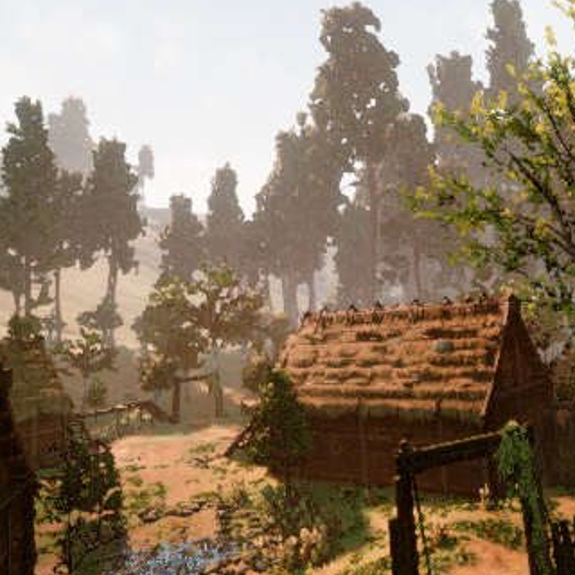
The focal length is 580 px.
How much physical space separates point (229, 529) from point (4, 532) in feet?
33.1

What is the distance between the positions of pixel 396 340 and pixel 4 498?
56.7 ft

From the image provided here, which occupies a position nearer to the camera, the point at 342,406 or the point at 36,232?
the point at 342,406

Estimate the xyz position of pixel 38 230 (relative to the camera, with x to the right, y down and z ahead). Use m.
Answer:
(-30.81, -7.51, 74.05)

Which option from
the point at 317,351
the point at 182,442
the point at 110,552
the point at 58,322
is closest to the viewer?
the point at 110,552

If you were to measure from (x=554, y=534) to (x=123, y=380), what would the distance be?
63.0m

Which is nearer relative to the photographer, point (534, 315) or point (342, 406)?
point (342, 406)

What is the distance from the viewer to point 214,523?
90.9ft

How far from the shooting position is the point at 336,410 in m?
27.8

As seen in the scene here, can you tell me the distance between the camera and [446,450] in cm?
1267

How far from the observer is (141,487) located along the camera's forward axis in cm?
3188

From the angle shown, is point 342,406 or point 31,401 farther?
point 31,401

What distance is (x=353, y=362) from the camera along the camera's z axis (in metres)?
29.5

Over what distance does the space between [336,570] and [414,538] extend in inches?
368

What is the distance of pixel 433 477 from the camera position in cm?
2502

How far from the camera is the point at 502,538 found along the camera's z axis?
55.4ft

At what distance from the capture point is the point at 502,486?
2312 centimetres

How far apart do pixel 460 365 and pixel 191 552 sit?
13.8m

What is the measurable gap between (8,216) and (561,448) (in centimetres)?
6882

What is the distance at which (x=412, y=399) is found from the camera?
2556cm

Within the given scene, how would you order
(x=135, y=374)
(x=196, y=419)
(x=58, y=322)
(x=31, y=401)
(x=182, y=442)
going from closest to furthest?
1. (x=31, y=401)
2. (x=182, y=442)
3. (x=196, y=419)
4. (x=135, y=374)
5. (x=58, y=322)

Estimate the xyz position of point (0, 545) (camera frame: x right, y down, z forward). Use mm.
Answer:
(-8726, 7796, 19453)

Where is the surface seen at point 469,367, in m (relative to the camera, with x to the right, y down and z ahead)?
(7.95, 3.34, 24.79)
